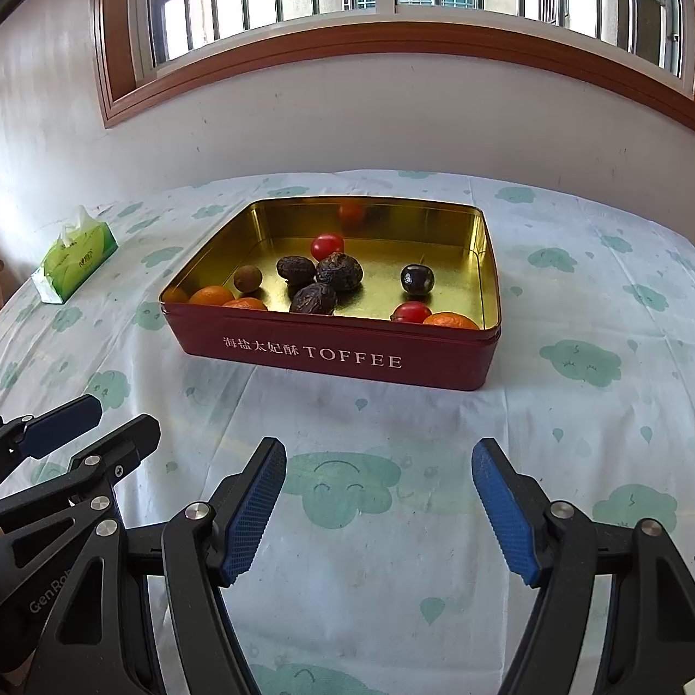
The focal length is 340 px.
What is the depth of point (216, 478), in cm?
17.0
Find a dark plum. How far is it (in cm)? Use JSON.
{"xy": [416, 279], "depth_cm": 26.0}
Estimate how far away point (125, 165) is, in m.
0.63
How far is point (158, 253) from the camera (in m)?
0.36
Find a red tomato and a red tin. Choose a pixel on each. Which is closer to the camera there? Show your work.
Red tomato: pixel (326, 246), depth ≈ 28.9 cm
Red tin: pixel (348, 357), depth ≈ 20.4 cm
Compare the depths: 20.4 < 28.9
Closer to the camera: red tin
